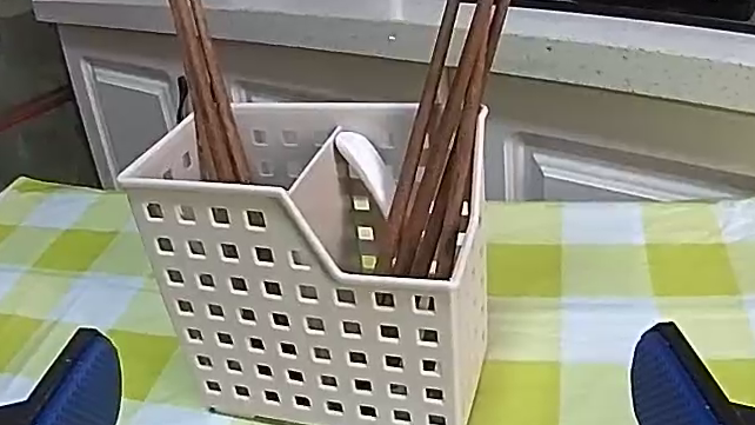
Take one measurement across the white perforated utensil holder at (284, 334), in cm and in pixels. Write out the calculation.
Actual span ≈ 16.0 cm
Edge pixels: (302, 104), (302, 424)
Span in the image = 424 − 104 = 320 px
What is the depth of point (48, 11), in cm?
108.6
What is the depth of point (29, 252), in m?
0.54
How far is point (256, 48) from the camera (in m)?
0.84
